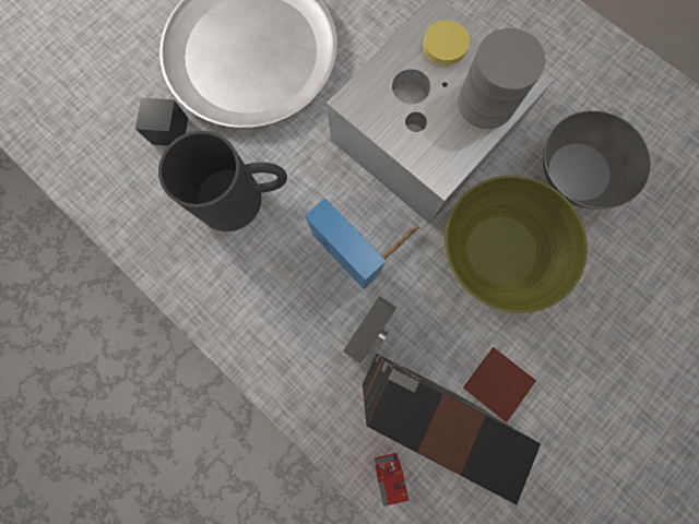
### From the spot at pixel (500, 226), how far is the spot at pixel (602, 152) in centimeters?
14

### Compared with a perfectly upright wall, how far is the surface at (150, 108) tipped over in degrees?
90

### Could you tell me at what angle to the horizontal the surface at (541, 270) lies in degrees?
45

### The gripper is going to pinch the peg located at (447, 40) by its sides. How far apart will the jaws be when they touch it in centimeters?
4

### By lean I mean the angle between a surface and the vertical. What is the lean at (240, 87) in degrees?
90

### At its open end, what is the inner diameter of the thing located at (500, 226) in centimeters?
13

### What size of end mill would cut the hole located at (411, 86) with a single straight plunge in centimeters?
4

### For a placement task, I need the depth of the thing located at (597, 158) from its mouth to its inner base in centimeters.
3

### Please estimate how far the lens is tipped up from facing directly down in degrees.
10

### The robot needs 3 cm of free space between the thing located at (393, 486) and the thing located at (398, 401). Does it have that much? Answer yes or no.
yes

